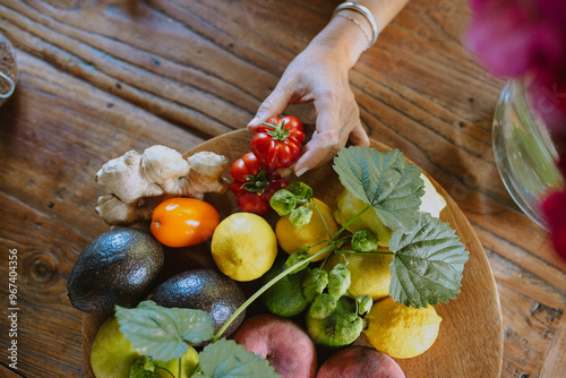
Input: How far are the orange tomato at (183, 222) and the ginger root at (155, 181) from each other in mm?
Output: ~59 mm
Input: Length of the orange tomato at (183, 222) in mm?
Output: ~70 mm
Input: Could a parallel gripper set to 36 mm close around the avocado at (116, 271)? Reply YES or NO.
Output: NO
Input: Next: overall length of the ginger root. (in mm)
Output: ~141 mm
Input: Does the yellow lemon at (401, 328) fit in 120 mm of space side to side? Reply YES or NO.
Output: YES
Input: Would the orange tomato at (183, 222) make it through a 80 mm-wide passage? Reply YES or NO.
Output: YES
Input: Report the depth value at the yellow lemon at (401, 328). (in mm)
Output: ~517 mm
